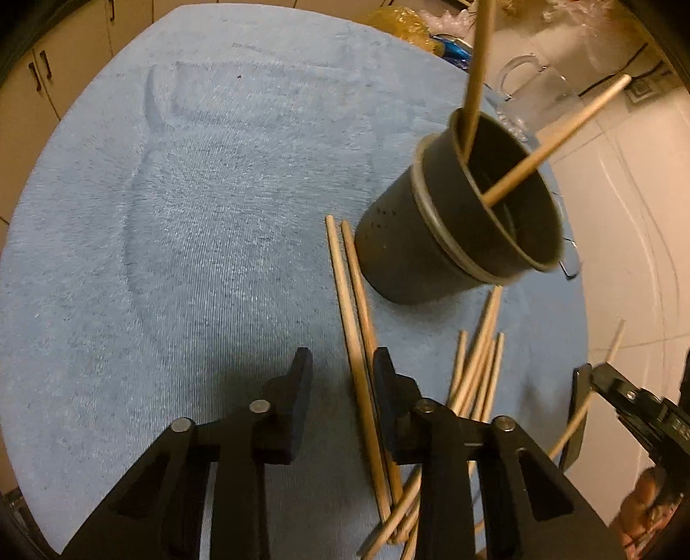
> Estimate how far from the lens the dark grey utensil holder @ [432, 241] is. In inches, please.
4.0
> Which one is less deep in the scene, the surface at [521, 336] or the surface at [374, 512]?
surface at [374, 512]
> How far would I have to move to get from the dark grey utensil holder @ [432, 241] to the blue cloth @ [194, 215] in a straight line? In inches, please.
5.2
> Are the camera and the surface at [456, 377] separated by more than 3 in? (yes/no)
yes
> Please determine whether the surface at [460, 347] is closer to the camera than the blue cloth @ [194, 215]. (yes/no)
no
> Tell me the distance between the surface at [374, 512] and the surface at [395, 129]. In inches, please.
12.2
> From this vantage point, how far off is the surface at [395, 129]? In inches, please.
8.3
